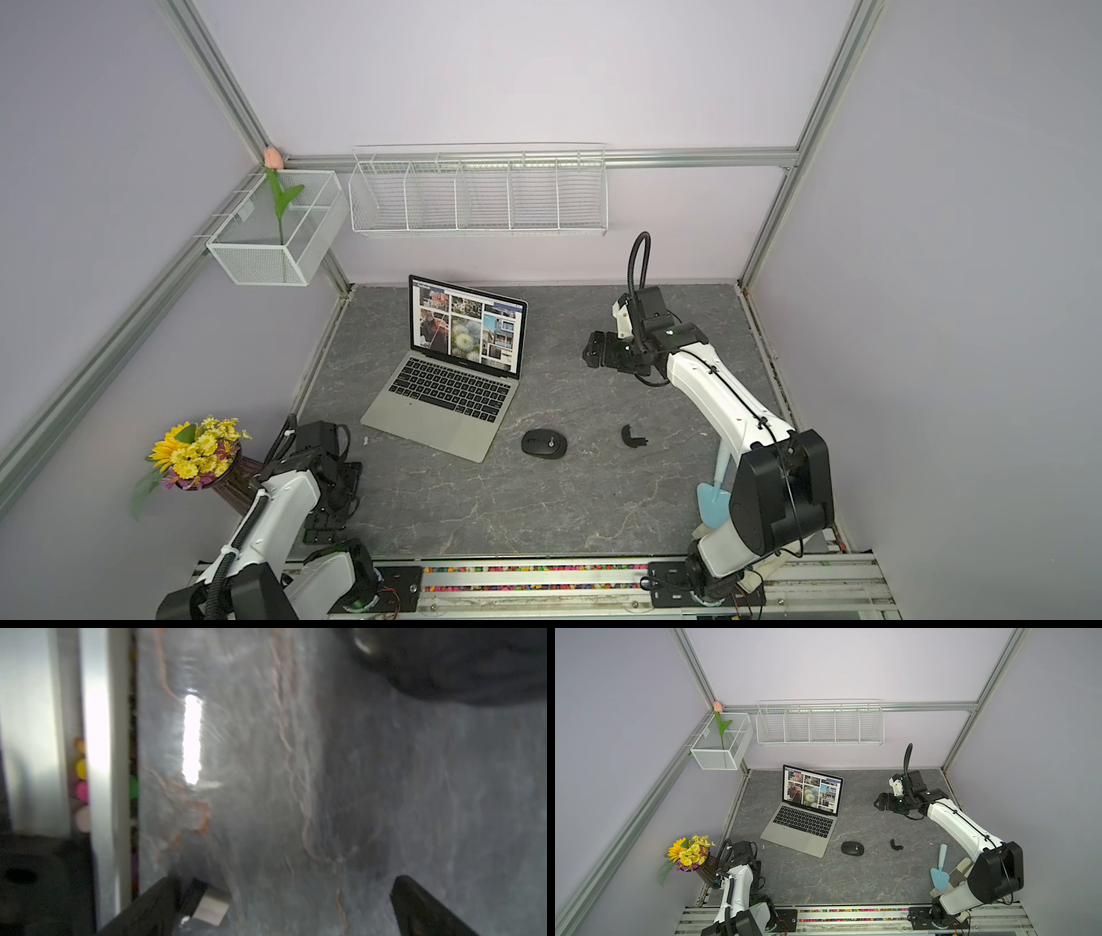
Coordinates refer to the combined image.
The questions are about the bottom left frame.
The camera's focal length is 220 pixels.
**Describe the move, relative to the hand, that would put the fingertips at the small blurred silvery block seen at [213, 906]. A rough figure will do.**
Measured from the fingertips in the gripper frame, the small blurred silvery block seen at [213, 906] lies 3 cm to the left, 1 cm down and 0 cm back.

